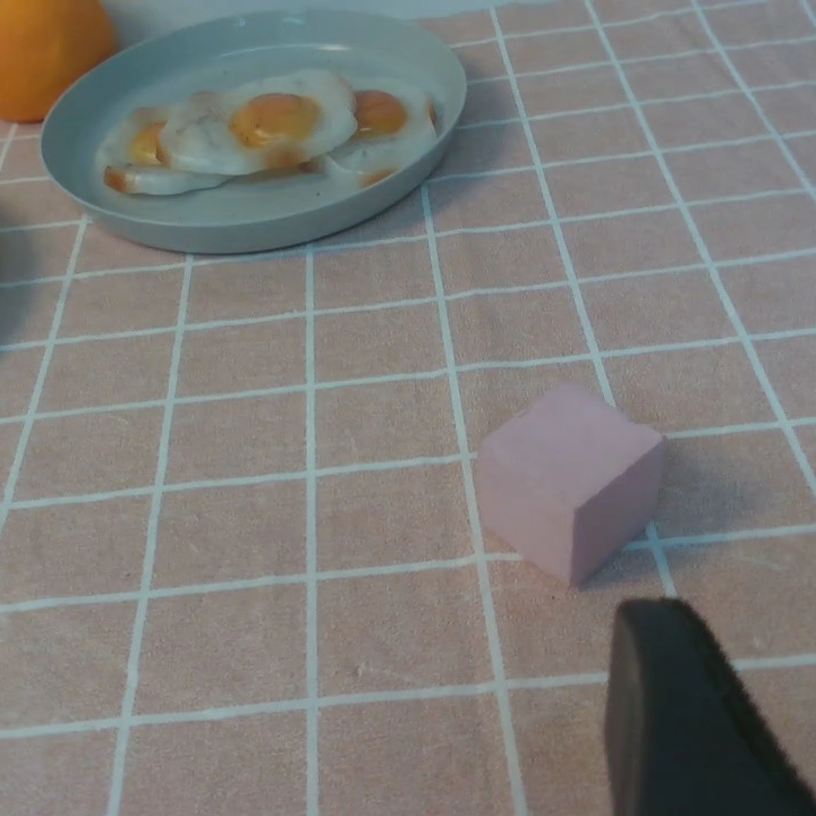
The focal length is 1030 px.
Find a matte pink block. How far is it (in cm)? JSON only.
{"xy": [569, 462], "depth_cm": 26.3}
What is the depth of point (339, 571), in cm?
29.3
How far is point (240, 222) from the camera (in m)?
0.400
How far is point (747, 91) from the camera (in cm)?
45.9
